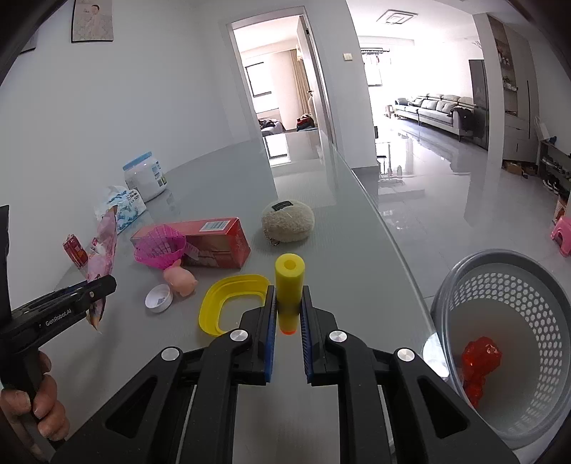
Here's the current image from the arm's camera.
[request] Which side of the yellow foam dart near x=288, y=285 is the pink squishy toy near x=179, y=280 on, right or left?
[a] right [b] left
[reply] [b] left
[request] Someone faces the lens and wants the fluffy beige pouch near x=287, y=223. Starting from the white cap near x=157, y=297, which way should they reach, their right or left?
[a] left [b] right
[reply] [a] left
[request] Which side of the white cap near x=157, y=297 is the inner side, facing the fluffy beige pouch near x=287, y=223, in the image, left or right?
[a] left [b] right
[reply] [b] right
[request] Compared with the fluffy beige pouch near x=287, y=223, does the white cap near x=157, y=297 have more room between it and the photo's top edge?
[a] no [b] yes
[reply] [b] yes
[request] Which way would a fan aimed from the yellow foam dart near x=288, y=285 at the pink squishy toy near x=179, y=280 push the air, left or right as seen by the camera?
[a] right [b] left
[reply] [b] left
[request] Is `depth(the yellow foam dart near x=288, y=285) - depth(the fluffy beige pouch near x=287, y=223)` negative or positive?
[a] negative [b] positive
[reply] [a] negative
